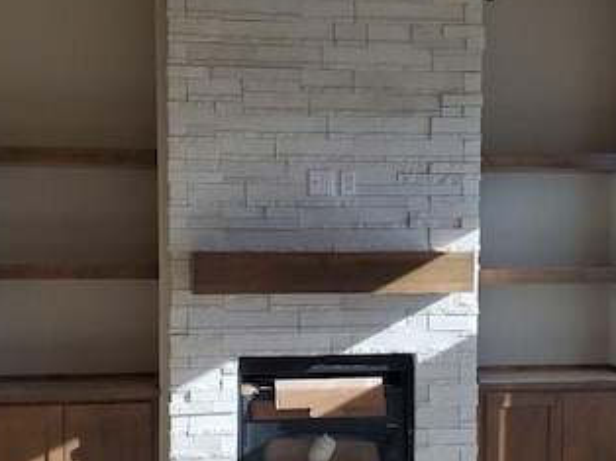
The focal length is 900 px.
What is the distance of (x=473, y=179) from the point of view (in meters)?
4.13

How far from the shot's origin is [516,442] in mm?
4215

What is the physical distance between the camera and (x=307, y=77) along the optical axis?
4005 mm

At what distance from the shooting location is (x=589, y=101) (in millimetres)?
4685

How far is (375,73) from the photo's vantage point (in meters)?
4.06

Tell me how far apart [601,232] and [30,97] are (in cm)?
292

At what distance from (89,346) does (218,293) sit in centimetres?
91

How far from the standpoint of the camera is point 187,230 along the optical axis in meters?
3.88

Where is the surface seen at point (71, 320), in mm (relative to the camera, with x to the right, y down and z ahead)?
(-1133, 433, 4286)

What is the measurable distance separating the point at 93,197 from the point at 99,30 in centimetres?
79

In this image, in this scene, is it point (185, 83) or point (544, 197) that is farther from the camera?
point (544, 197)

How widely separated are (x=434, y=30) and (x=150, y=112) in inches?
54.6

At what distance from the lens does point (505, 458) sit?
4.20 m

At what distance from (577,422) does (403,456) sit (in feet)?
2.86

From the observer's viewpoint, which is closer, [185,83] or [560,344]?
[185,83]

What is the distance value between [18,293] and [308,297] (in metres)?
1.40

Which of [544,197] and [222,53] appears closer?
[222,53]

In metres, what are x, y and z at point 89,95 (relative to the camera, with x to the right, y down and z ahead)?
(-1.04, -0.64, 4.32)

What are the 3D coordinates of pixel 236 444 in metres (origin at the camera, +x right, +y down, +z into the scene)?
(-0.31, 0.94, 3.89)

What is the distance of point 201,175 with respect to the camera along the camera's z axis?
390 cm

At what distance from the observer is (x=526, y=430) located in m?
4.22
